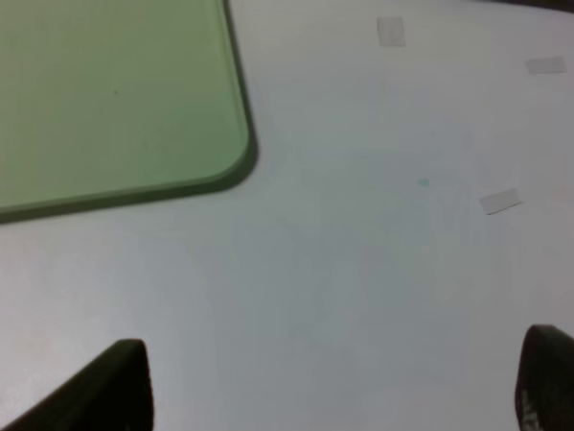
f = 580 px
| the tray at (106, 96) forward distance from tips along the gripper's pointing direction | 24.3 centimetres |
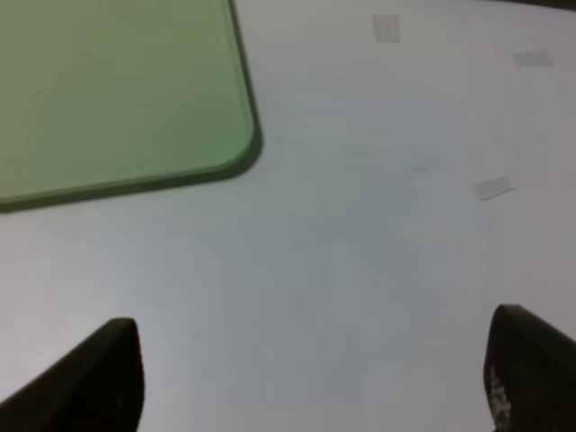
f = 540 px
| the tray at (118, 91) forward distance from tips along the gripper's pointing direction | 24.7 centimetres |
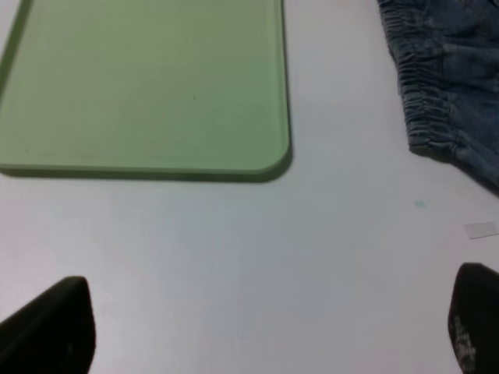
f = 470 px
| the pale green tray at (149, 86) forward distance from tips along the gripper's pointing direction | 28.0 centimetres |
